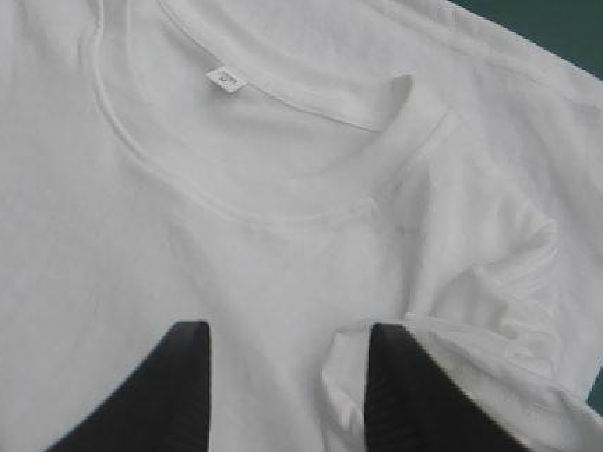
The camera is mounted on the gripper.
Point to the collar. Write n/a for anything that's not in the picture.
(271, 198)
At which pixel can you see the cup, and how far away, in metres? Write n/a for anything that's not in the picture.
n/a
